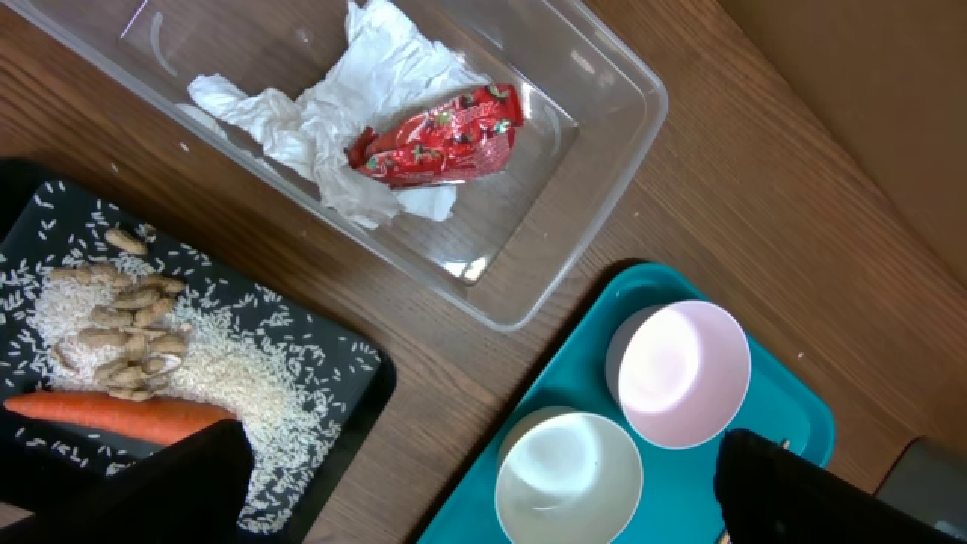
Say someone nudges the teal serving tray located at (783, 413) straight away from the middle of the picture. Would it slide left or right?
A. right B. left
A. right
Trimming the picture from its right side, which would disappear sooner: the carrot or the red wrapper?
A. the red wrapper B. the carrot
A. the red wrapper
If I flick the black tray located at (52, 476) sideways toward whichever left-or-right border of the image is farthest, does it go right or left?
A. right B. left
A. right
